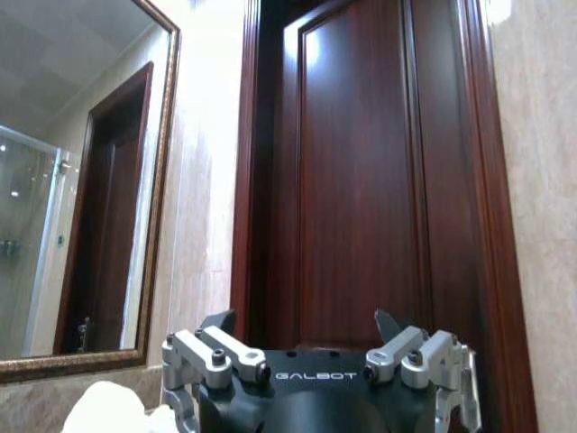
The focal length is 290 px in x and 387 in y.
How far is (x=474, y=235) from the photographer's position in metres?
0.665

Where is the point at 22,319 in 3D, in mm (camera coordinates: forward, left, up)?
(1945, 1814, -509)

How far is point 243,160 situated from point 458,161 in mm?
677

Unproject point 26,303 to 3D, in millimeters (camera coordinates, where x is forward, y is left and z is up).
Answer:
(1964, 1809, -432)

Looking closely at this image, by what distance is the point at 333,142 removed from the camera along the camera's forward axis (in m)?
1.000

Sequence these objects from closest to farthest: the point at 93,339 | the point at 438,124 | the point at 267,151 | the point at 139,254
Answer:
the point at 438,124 < the point at 267,151 < the point at 139,254 < the point at 93,339

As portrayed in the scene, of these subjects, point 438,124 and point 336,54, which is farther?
point 336,54

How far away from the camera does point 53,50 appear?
1.802 meters

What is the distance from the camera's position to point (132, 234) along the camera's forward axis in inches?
56.81

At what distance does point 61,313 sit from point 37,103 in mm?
1228

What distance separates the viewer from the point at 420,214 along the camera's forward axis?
2.612 ft

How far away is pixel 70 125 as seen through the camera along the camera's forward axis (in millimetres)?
2116

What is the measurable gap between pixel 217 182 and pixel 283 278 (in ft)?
1.294

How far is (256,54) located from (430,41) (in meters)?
0.613

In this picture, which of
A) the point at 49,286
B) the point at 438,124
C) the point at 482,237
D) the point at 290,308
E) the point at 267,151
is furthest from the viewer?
the point at 49,286

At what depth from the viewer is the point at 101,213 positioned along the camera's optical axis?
1.822 m

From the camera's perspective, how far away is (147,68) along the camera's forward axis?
1552mm

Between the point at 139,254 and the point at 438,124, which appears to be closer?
the point at 438,124

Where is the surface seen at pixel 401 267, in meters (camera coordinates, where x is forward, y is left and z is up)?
(0.802, -0.291, -0.100)

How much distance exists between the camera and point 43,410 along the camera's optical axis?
0.827 metres

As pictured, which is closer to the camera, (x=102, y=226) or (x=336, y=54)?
(x=336, y=54)

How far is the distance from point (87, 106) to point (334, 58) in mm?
1792

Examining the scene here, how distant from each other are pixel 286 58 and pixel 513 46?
30.07 inches
